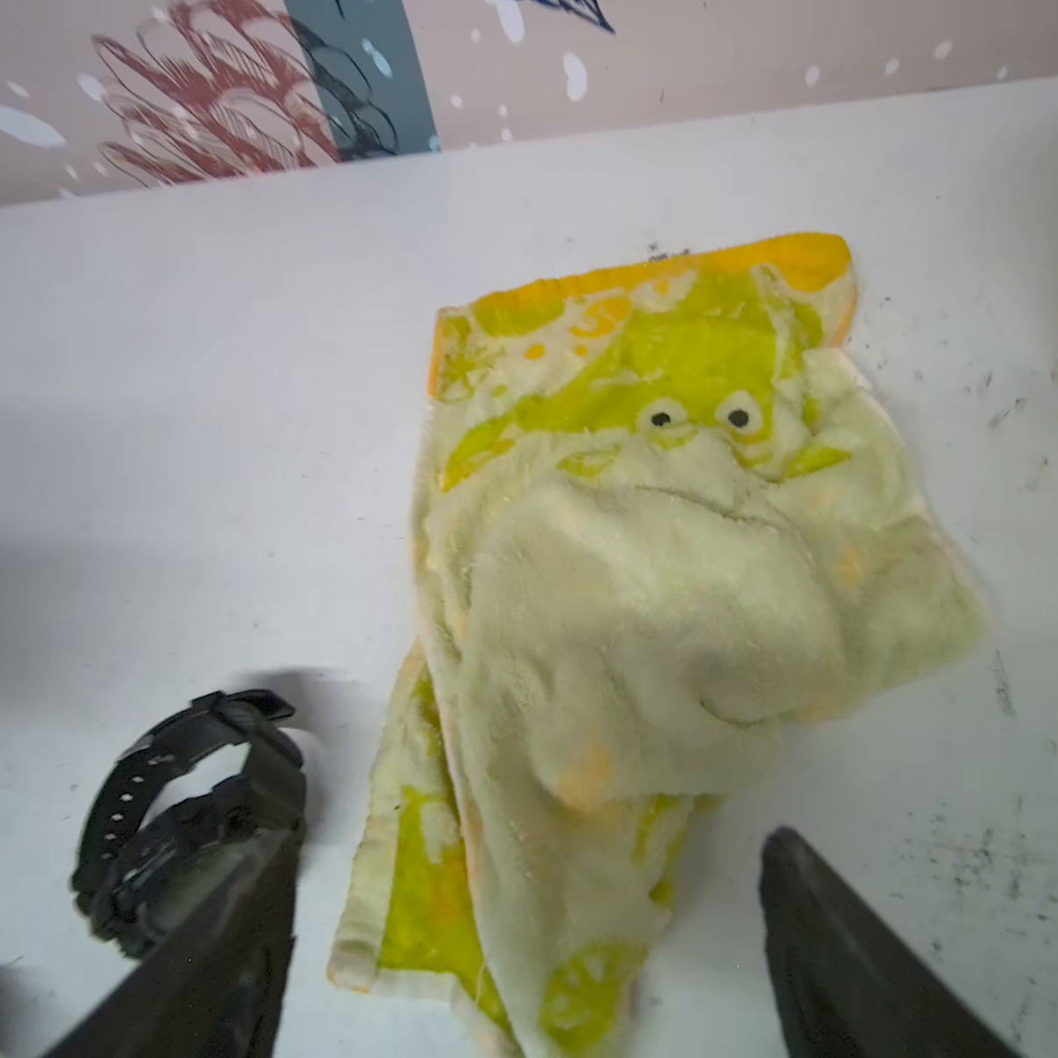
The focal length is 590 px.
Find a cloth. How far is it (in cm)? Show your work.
Location: (689, 570)
Edges: (420, 603), (897, 683)
Apparent span = sqrt((897 - 420)^2 + (683 - 603)^2) = 484 px
Actual span ≈ 17.7 cm
Depth = focal length * actual span / apparent span = 590 * 17.7 / 484 = 21.6 cm
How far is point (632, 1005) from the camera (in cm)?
17.6
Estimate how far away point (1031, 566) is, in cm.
22.0
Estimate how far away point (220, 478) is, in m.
0.319
